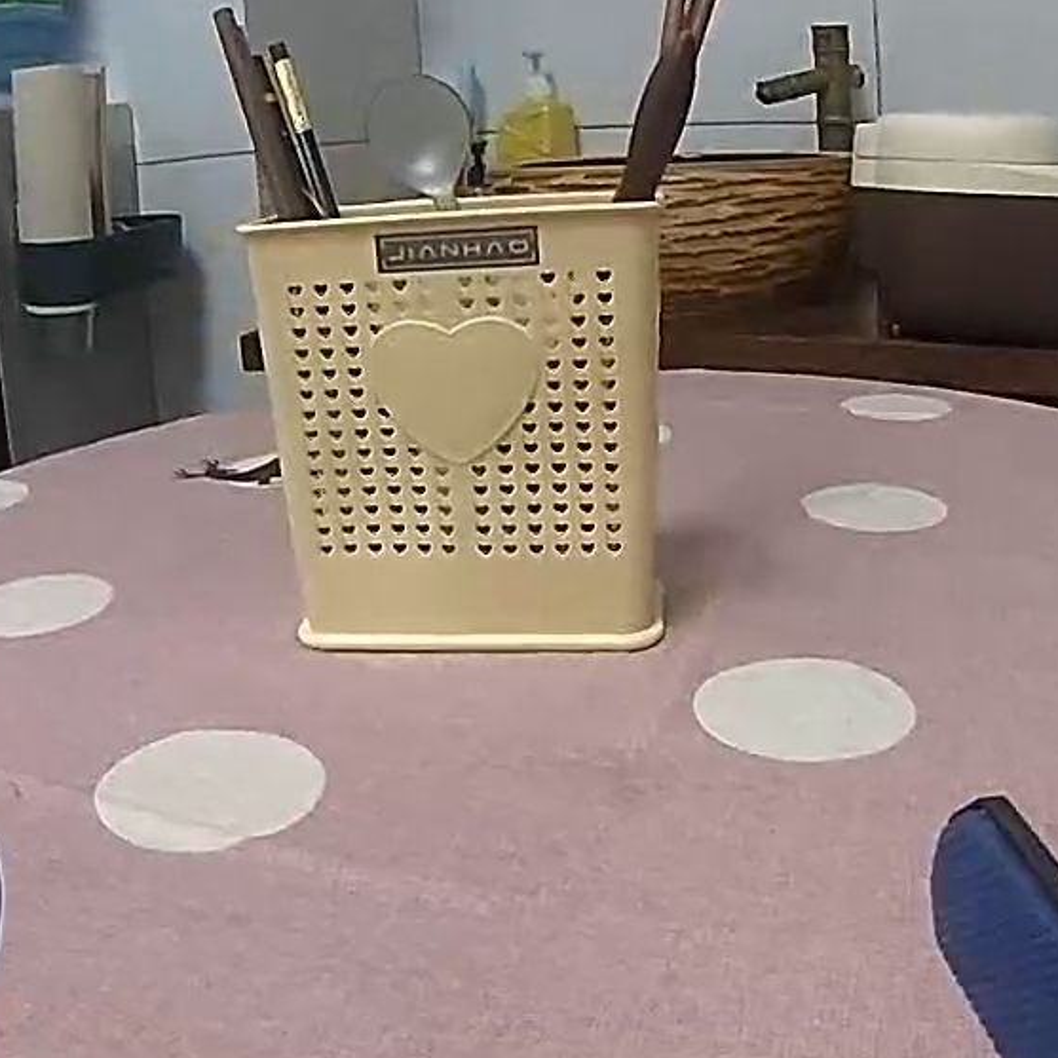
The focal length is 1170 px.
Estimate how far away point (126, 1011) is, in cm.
24.0
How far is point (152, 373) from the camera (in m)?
1.297
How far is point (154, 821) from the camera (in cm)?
31.8
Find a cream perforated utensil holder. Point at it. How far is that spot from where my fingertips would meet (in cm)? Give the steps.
Where the fingertips would meet: at (473, 802), depth: about 12.9 cm
Cream perforated utensil holder: at (456, 363), depth: about 38.5 cm
Ahead = object depth - fingertip depth = 38.5 - 12.9 = 25.6 cm
Right of the fingertips: about -0.3 cm
Down from the fingertips: about -7.5 cm
Total distance = sqrt(ahead^2 + right^2 + down^2) = sqrt(25.6^2 + (-0.3)^2 + (-7.5)^2) = 26.7 cm
